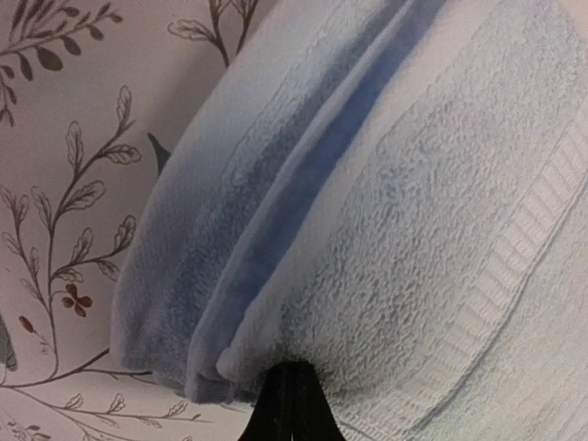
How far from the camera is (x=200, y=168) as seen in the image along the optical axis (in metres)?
0.082

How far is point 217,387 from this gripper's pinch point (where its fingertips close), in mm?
28

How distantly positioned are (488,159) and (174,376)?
0.133 metres

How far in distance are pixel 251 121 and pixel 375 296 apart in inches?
2.53

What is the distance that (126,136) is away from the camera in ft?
0.254

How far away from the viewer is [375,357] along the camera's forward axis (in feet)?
0.322

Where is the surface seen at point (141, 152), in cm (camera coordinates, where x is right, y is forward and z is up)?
(-4.1, 7.9, 1.8)

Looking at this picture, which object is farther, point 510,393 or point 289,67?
point 510,393

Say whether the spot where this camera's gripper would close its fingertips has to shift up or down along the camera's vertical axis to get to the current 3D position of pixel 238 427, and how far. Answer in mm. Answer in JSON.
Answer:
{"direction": "down", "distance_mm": 30}

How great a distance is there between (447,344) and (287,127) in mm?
94

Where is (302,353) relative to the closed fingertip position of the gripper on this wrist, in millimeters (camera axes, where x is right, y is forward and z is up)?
(3, 1, 7)

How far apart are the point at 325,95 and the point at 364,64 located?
14 millimetres

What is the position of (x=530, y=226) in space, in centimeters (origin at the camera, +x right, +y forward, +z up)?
(9.4, 9.8, -0.4)

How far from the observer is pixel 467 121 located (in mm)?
88

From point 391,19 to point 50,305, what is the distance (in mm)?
145

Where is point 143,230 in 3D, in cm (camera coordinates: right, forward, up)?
(-4.2, 8.4, -0.4)

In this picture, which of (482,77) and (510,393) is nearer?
(482,77)

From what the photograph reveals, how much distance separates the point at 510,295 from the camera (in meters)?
0.100

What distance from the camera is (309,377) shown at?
3.19 inches

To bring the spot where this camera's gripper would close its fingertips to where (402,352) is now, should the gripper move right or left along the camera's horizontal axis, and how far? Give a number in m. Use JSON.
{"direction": "right", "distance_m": 0.039}

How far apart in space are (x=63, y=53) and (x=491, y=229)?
0.154m

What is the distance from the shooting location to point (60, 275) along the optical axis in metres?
0.084

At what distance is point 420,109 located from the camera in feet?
0.279

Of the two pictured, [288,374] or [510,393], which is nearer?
[288,374]

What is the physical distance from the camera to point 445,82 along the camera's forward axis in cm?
8.3
